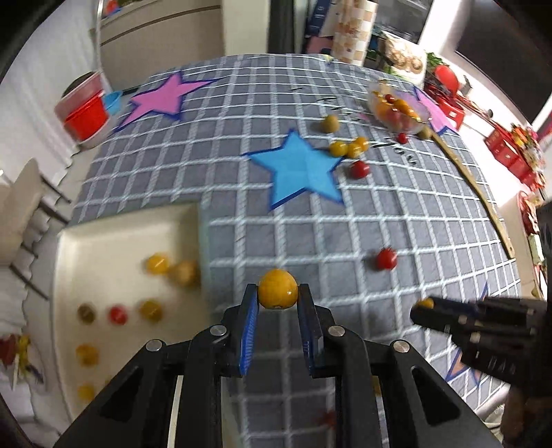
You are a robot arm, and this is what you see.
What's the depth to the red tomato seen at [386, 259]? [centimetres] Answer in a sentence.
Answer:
Seen from the camera, the red tomato seen at [386, 259] lies at a depth of 18.8 centimetres.
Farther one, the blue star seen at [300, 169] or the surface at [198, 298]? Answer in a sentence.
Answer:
Looking at the blue star seen at [300, 169] and the surface at [198, 298], the one further back is the blue star seen at [300, 169].
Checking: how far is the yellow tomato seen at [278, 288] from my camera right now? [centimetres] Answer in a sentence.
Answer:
Relative to the camera, the yellow tomato seen at [278, 288] sits at a depth of 11.2 centimetres.
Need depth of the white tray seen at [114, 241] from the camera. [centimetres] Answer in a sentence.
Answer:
In camera coordinates, the white tray seen at [114, 241] has a depth of 19.3 centimetres.
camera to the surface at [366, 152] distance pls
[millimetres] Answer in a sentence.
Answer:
The z-distance from the camera to the surface at [366, 152] is 268 millimetres.
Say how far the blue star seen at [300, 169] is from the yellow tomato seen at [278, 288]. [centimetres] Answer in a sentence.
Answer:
The actual distance between the blue star seen at [300, 169] and the yellow tomato seen at [278, 288] is close to 17.4 centimetres.
